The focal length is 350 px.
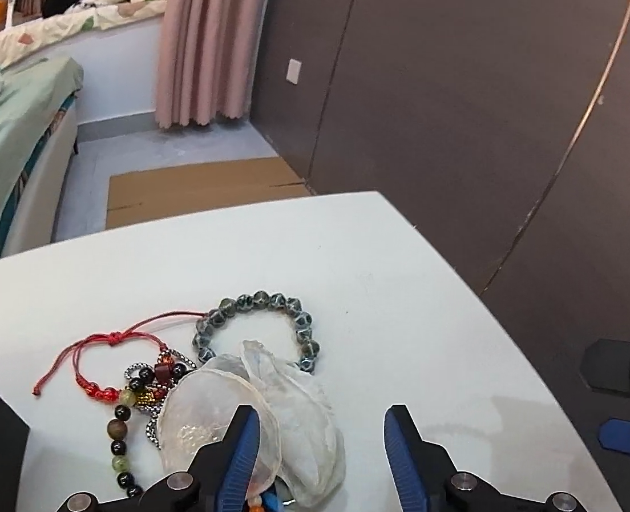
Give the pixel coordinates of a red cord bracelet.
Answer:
[100, 366]

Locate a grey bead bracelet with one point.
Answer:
(254, 326)

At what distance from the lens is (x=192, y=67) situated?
4.113ft

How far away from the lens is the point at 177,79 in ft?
4.15

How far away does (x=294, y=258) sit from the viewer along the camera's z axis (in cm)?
24.0

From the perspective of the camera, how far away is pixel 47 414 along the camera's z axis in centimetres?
12.3

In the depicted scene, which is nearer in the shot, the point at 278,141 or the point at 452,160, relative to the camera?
the point at 452,160

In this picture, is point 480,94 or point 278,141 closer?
point 480,94

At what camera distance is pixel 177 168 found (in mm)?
1212

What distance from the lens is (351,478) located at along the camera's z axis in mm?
134

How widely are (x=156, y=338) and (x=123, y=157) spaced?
53.28 inches

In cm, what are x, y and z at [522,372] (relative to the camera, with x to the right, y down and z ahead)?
(13.9, 7.2, 19.6)

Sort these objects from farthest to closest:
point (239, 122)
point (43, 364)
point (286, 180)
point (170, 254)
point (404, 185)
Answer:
1. point (239, 122)
2. point (286, 180)
3. point (404, 185)
4. point (170, 254)
5. point (43, 364)

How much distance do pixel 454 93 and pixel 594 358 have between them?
0.67 meters

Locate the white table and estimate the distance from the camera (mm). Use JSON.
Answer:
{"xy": [431, 291], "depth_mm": 239}

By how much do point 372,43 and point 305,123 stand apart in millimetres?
423

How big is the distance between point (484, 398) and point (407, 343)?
59mm

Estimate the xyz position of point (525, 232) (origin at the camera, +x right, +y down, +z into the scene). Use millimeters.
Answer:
(361, -56, 532)

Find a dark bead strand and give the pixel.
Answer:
[120, 444]

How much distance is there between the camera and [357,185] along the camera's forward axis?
0.96m

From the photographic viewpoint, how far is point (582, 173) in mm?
419
